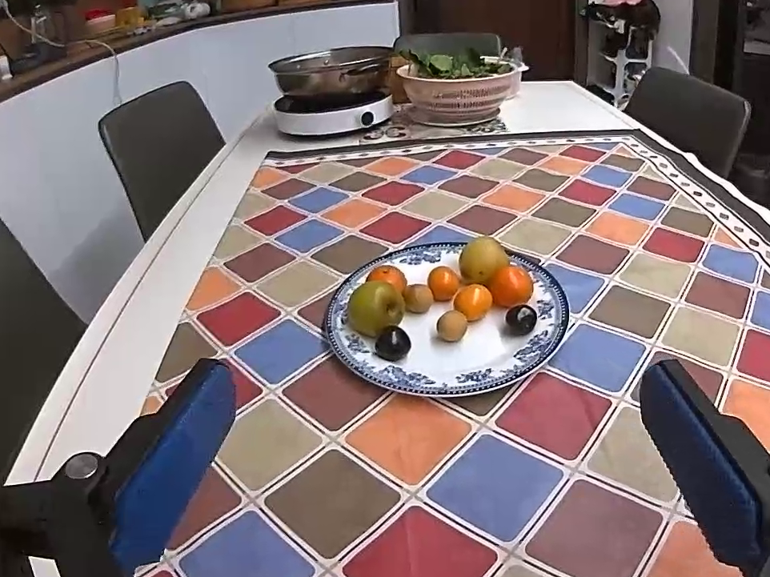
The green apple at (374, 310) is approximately 5 cm in width.
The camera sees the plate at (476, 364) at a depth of 38 cm.
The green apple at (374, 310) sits 40 cm from the camera.
